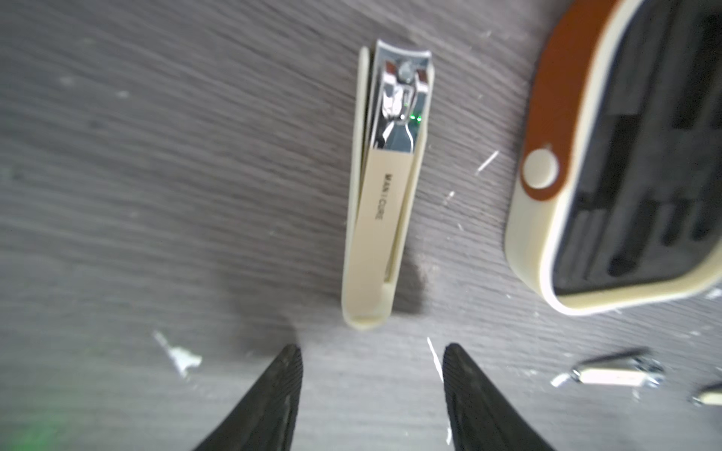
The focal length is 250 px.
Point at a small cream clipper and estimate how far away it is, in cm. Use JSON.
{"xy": [402, 136], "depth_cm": 6.8}
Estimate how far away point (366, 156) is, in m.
0.071
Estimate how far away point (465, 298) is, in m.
0.106
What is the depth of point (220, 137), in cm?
6.8
